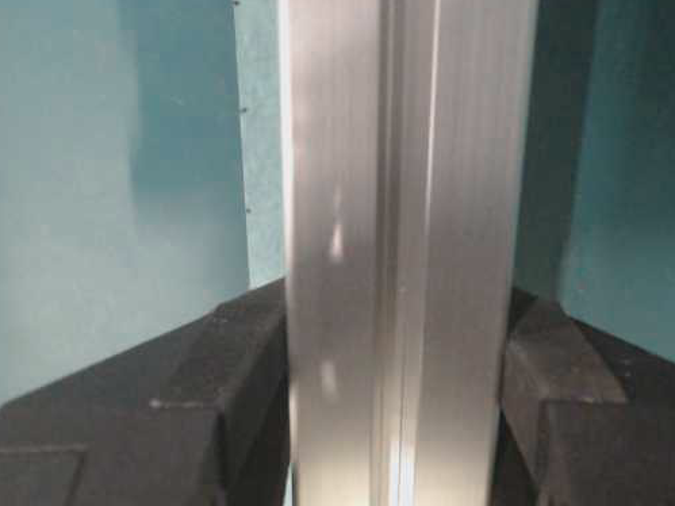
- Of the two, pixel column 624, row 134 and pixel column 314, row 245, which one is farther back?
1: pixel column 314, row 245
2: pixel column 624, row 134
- 2: pixel column 624, row 134
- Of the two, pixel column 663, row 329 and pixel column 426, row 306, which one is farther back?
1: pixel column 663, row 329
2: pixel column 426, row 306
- 1: pixel column 663, row 329
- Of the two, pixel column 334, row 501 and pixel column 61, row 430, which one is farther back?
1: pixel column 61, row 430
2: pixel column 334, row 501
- 2: pixel column 334, row 501
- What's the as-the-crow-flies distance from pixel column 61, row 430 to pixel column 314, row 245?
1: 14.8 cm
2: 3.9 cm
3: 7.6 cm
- 2: 3.9 cm
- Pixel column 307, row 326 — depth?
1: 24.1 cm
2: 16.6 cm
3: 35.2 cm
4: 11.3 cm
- 4: 11.3 cm
